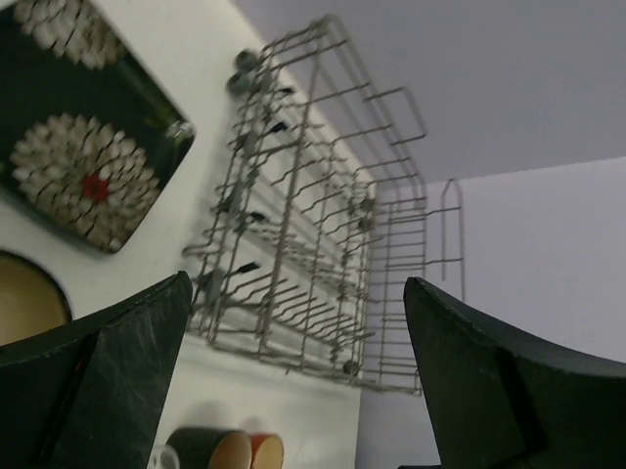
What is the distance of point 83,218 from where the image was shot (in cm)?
35.2

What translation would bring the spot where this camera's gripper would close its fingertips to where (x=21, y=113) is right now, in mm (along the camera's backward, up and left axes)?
(-168, 121, 237)

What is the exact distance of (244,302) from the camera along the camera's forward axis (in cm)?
55.0

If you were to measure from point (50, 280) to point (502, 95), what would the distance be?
72.5 cm

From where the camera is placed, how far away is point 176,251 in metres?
0.46

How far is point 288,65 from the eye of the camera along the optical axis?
0.68 metres

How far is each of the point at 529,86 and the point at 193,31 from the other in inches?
21.72

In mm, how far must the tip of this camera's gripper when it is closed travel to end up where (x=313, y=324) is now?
550

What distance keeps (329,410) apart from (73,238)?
57.0 cm

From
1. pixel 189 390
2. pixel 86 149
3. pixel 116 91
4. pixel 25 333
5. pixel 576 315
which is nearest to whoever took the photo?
pixel 25 333

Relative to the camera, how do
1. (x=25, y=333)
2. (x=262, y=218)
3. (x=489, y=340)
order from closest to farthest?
(x=489, y=340) < (x=25, y=333) < (x=262, y=218)

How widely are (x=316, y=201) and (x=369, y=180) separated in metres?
0.30

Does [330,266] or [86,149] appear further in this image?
[330,266]

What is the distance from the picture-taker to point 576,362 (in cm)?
6.8

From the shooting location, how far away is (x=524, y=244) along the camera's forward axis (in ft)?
2.75

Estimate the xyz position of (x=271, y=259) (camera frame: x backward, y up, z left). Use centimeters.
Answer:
(-61.5, -3.6, 6.4)

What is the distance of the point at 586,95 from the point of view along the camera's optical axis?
0.65 metres

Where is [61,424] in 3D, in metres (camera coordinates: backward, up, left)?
(-0.074, -0.037, 0.049)

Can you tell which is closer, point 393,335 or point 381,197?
point 393,335

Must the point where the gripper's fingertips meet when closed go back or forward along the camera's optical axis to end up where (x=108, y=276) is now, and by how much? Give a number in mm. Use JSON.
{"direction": "forward", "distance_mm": 235}

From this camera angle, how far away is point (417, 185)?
102.0cm

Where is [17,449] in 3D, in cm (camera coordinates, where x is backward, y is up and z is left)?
(-6.6, -3.7, 5.1)

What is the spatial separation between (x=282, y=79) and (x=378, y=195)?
17.85 inches

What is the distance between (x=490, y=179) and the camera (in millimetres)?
928

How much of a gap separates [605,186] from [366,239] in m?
0.52

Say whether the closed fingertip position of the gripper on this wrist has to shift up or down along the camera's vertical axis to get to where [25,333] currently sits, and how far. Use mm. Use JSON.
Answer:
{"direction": "down", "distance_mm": 56}

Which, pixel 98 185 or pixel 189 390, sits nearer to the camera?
pixel 98 185
